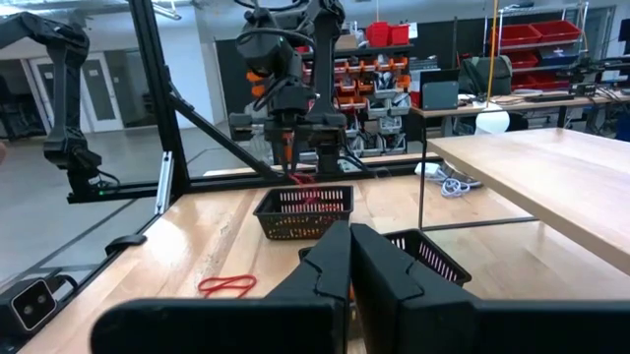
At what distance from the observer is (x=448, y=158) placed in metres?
0.385

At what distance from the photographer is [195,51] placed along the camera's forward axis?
13.836 feet

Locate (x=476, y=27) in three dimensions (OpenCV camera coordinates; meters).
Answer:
(1.911, -1.812, 3.767)

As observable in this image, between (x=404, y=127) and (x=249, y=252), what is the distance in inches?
81.39

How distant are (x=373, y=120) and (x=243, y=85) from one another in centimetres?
180.1

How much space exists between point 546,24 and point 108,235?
4905mm

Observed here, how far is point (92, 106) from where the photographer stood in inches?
166.86

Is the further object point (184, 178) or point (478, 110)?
point (478, 110)

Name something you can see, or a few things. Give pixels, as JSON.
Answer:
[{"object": "red rubber band", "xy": [299, 179]}]

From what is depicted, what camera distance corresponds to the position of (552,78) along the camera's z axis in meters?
3.588

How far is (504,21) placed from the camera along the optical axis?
377.7 centimetres

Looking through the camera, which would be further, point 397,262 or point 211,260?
point 211,260

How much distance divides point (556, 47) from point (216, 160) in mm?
4004

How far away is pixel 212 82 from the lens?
424.7 centimetres

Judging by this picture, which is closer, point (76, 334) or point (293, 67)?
point (76, 334)

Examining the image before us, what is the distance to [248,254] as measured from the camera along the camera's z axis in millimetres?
485

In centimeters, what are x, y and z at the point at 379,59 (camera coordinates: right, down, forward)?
(43.3, -82.4, 219.4)

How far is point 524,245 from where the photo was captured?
0.444 metres
